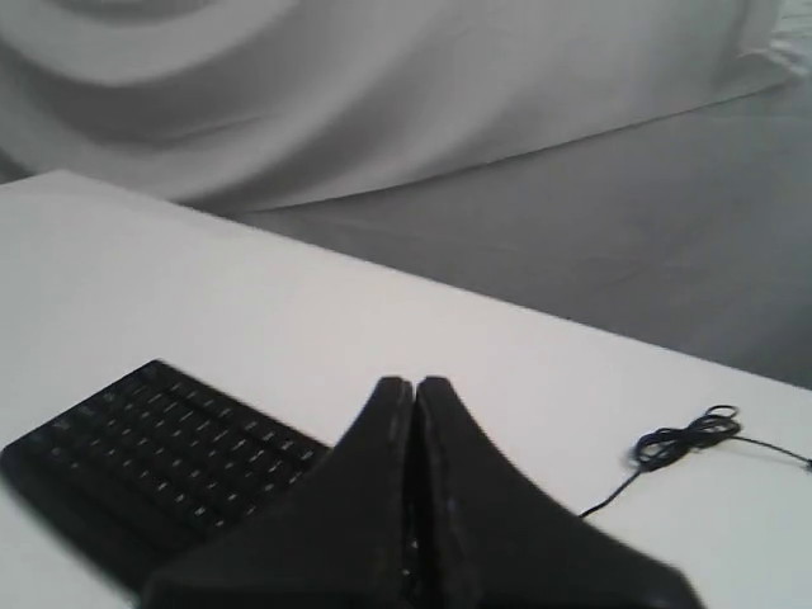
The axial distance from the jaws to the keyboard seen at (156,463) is 27.3 centimetres.
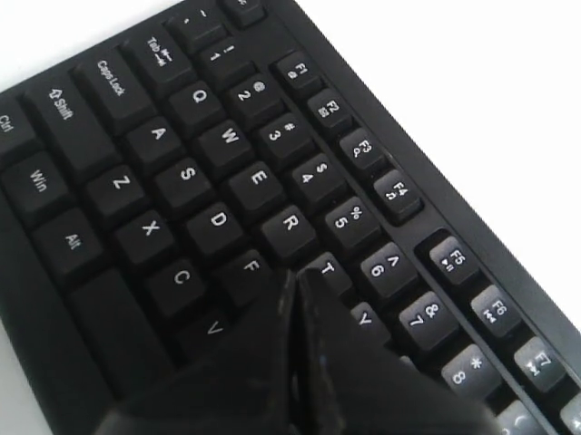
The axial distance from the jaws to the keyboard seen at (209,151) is 4.7 centimetres.
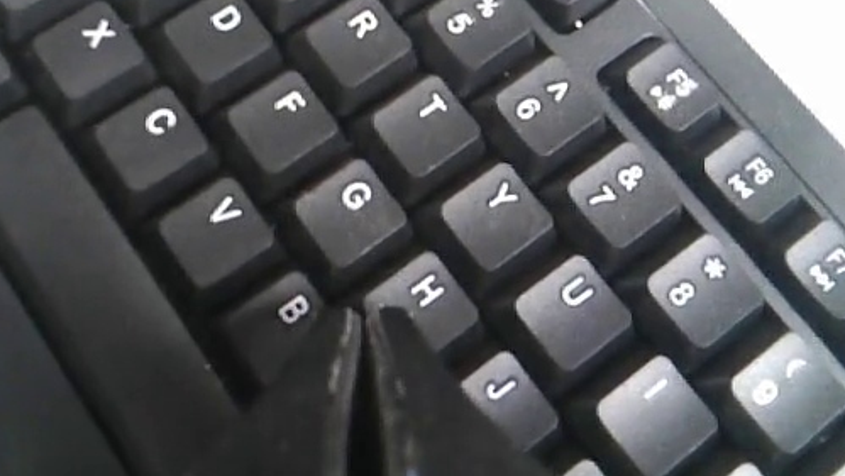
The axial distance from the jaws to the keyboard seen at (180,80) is 3.7 centimetres.
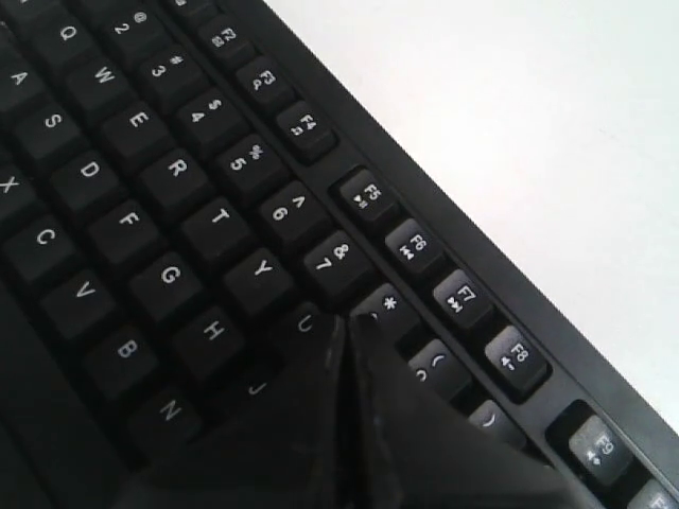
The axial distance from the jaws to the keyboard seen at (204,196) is 4.0 centimetres.
